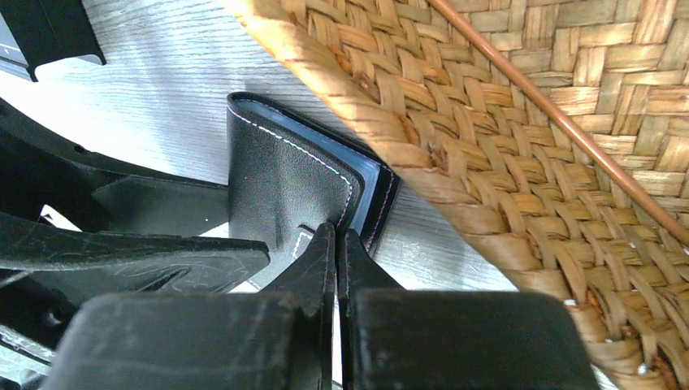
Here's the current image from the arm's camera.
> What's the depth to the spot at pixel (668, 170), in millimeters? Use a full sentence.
The z-distance from the camera to the spot at pixel (668, 170) is 89 mm.
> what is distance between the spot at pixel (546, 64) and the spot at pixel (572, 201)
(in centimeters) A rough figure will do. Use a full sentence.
The distance separating the spot at pixel (546, 64) and the spot at pixel (572, 201) is roughly 4 cm.
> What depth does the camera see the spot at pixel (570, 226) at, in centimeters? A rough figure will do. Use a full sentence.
The spot at pixel (570, 226) sits 7 cm from the camera.
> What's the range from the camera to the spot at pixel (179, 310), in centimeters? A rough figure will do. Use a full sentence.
In camera coordinates, the spot at pixel (179, 310) has a depth of 3 cm.
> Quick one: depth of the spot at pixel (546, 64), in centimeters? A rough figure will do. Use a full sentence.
From where the picture was taken, the spot at pixel (546, 64) is about 9 cm away.
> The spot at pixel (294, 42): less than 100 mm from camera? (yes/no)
yes
